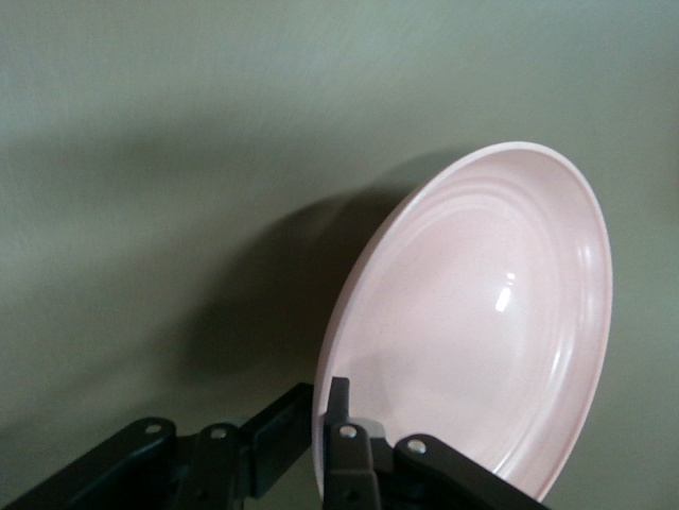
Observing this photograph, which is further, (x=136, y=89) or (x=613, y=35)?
(x=613, y=35)

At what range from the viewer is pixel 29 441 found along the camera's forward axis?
0.156 m

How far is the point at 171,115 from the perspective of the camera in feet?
0.517

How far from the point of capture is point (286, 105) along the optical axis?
7.01 inches

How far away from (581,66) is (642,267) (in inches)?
7.38

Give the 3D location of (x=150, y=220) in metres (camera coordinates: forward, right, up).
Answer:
(0.161, -0.076, 0.015)

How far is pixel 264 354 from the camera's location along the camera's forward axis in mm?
196

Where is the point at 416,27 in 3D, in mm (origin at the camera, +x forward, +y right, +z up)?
(201, 36, 114)

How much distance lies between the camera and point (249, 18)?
0.164 metres

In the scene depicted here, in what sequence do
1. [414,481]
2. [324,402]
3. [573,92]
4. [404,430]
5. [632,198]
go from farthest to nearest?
[632,198] > [573,92] > [404,430] > [324,402] > [414,481]

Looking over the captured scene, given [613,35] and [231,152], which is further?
[613,35]

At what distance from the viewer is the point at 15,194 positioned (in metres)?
0.140

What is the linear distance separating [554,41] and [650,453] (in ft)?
1.401

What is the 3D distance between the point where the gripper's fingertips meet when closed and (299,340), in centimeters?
4.7

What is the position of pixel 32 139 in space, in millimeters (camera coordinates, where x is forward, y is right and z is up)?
(139, -106, 41)

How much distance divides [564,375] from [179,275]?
221mm

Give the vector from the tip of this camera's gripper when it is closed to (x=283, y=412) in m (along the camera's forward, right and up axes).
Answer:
(-0.033, -0.009, 0.013)

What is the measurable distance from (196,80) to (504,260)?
0.550ft

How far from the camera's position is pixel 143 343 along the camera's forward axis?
0.169 m

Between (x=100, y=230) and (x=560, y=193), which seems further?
(x=560, y=193)

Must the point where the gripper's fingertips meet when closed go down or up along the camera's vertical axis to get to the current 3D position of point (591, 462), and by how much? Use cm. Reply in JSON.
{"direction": "down", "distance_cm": 12.3}

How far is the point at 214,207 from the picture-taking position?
17.2 cm

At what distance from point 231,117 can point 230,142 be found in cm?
1.0

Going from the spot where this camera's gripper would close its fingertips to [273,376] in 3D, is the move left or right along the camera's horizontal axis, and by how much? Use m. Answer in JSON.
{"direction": "left", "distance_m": 0.024}

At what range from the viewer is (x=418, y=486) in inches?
4.05

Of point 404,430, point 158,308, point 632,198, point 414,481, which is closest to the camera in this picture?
point 414,481

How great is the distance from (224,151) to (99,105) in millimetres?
46
